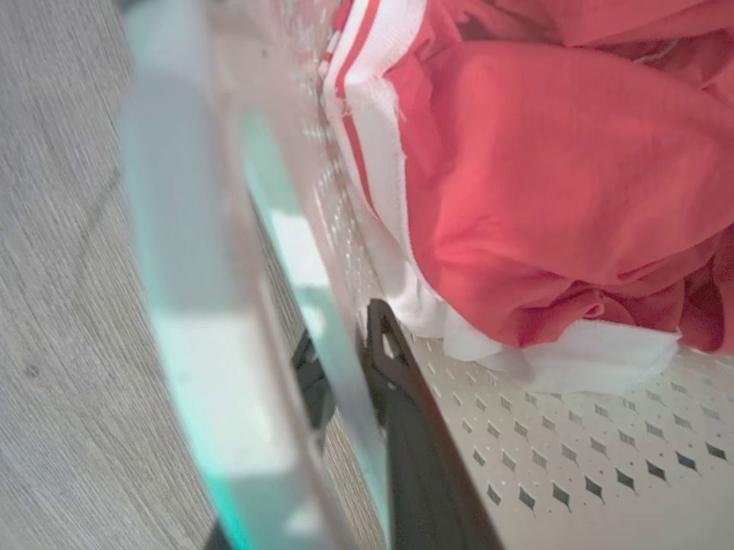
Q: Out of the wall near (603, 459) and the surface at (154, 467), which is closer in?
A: The wall near (603, 459).
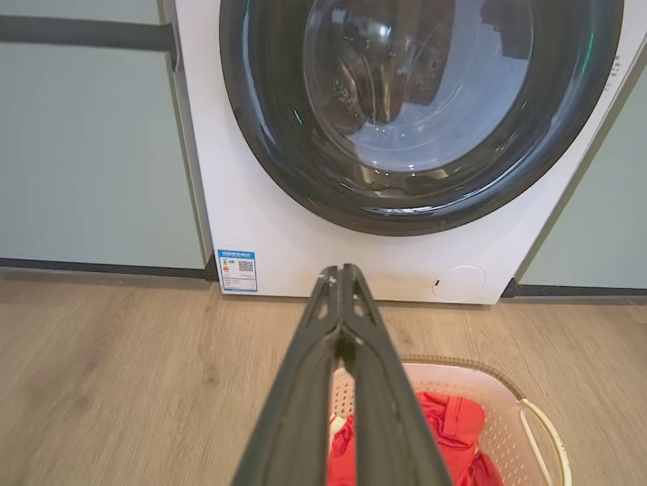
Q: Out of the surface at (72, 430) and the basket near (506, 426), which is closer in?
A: The basket near (506, 426).
